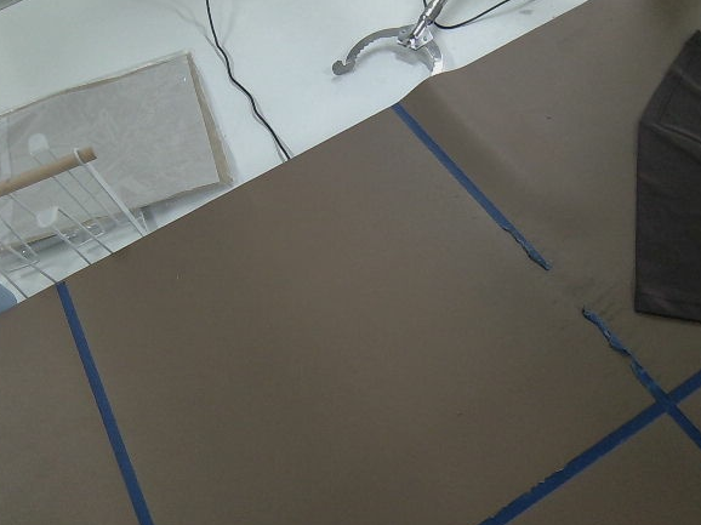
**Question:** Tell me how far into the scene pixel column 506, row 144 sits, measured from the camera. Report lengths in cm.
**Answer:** That's 59.1cm.

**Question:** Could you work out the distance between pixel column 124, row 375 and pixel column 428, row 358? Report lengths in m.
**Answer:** Estimated: 0.276m.

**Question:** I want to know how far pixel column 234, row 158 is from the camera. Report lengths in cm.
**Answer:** Somewhere near 76.2cm.

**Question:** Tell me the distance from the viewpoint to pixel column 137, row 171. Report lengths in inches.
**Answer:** Around 29.9in.

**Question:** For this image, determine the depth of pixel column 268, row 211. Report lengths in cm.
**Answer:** It's about 58.4cm away.

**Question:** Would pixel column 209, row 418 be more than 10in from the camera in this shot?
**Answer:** Yes

